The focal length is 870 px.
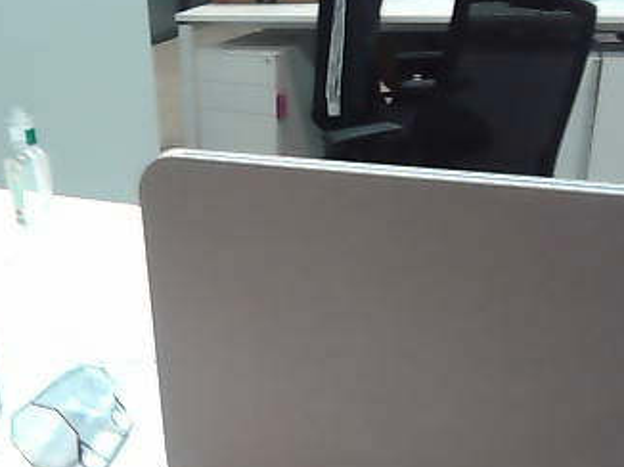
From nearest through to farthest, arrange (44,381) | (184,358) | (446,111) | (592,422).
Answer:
(592,422), (184,358), (44,381), (446,111)

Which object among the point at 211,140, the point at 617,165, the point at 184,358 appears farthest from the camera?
the point at 211,140

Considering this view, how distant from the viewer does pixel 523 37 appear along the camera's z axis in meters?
2.30

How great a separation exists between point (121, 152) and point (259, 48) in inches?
40.67

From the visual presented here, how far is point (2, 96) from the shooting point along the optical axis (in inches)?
95.91

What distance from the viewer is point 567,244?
556mm

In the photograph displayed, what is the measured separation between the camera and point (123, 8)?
2397 mm

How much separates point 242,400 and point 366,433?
4.18 inches

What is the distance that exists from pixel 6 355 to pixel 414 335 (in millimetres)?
644

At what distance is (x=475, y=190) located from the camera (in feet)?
1.86

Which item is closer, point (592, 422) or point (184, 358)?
point (592, 422)

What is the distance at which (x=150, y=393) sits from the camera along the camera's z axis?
0.97 metres

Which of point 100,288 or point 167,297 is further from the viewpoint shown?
point 100,288

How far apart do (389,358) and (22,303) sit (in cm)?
73.9

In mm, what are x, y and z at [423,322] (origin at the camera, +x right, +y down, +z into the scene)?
(77, 62, 611)

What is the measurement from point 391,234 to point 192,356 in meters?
0.21

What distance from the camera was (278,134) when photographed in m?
3.45

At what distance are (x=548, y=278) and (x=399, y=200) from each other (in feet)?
0.35

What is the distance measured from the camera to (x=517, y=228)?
563 mm

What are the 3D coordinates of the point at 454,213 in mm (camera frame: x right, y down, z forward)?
(90, -12, 575)

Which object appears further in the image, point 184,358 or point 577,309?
point 184,358

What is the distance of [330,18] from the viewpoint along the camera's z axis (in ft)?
8.04

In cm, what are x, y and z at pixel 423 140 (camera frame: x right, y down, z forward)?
(30.1, -25.0, 245.8)
